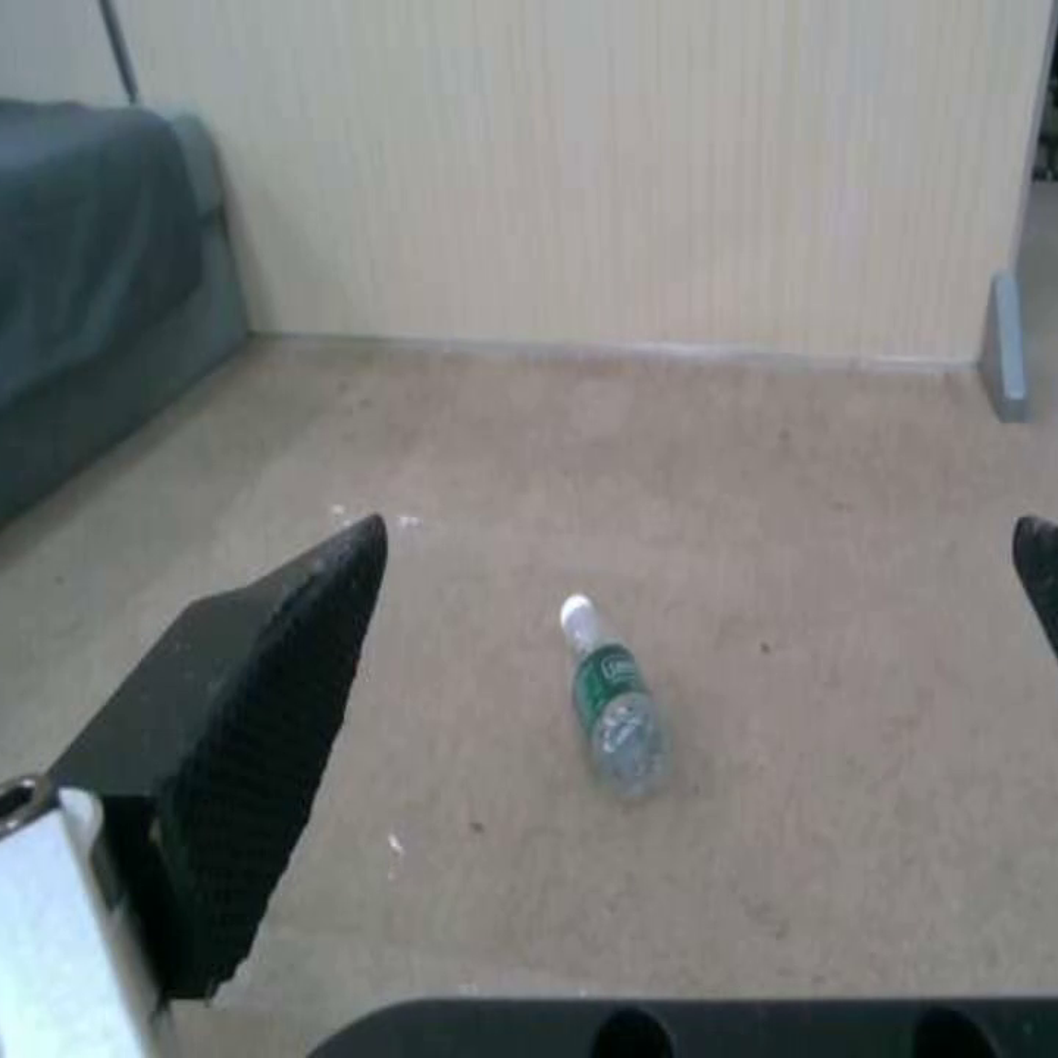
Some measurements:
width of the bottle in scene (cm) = 5
